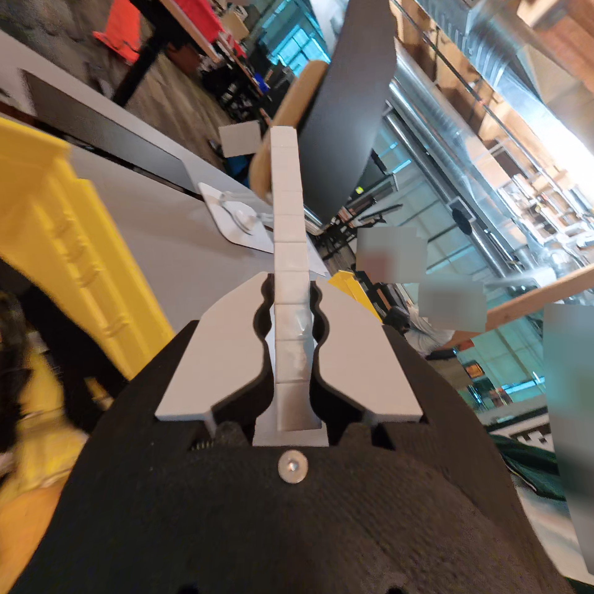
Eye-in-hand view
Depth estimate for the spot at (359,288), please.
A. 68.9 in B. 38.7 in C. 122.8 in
B. 38.7 in
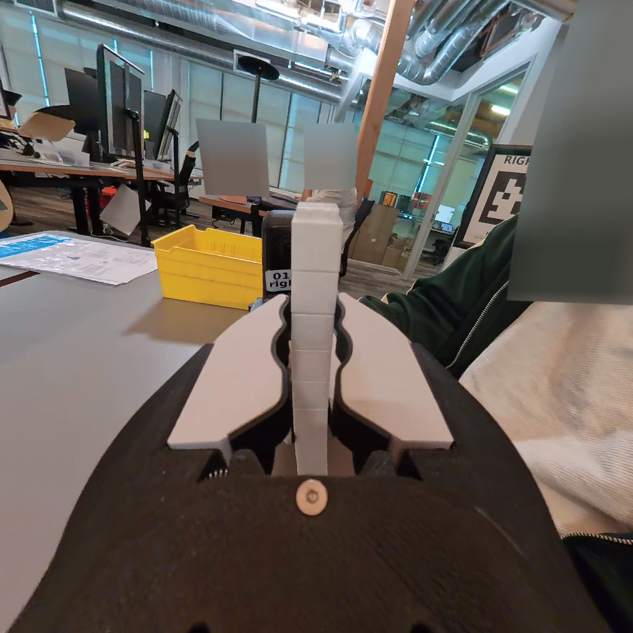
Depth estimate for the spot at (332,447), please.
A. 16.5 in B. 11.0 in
B. 11.0 in
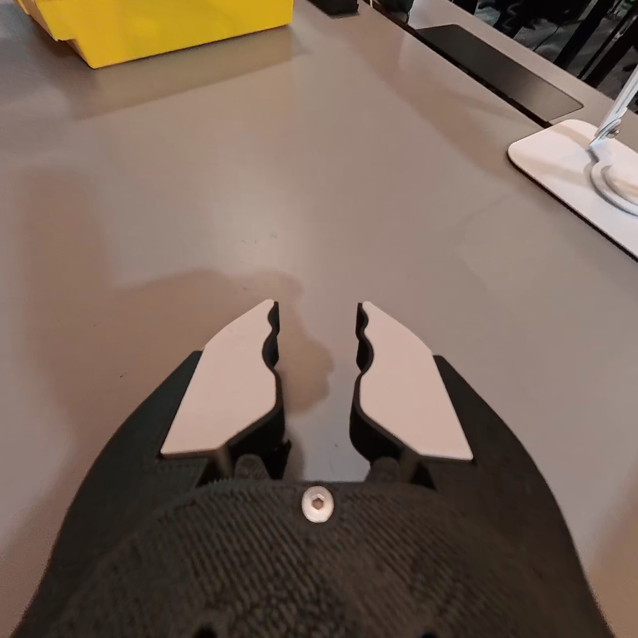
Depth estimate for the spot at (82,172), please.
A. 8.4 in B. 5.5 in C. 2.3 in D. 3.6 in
A. 8.4 in
